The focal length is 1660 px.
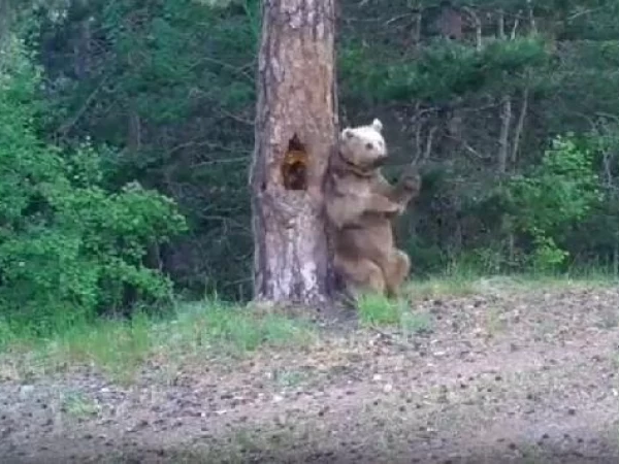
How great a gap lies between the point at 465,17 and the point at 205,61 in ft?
10.8

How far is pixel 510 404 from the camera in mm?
9320

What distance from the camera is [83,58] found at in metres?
21.7

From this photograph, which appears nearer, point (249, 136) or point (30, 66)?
point (30, 66)

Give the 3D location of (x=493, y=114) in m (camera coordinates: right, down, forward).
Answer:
(2.38, -1.51, 21.41)

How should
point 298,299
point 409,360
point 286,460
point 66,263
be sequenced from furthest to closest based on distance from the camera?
point 66,263
point 298,299
point 409,360
point 286,460

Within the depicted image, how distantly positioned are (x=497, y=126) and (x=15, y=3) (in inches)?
313

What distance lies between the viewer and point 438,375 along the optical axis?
10052 mm

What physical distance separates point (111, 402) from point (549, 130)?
12.3 m

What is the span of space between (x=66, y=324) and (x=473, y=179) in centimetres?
703

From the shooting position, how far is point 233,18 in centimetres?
2046

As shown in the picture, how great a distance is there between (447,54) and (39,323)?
5581 mm

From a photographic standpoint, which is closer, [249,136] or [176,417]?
[176,417]

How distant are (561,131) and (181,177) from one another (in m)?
4.86

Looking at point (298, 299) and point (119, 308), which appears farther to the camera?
point (119, 308)

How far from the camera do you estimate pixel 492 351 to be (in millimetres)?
10656

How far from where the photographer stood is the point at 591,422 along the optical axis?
8.88 m

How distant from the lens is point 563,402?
9.34 m

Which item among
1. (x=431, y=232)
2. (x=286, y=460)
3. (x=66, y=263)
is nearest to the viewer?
(x=286, y=460)

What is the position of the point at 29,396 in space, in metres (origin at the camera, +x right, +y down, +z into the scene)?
(-1.74, 1.02, 10.27)

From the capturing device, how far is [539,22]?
20690mm

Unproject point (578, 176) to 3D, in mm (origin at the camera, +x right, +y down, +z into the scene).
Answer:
(3011, -618, 18582)

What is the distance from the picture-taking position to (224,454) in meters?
8.51
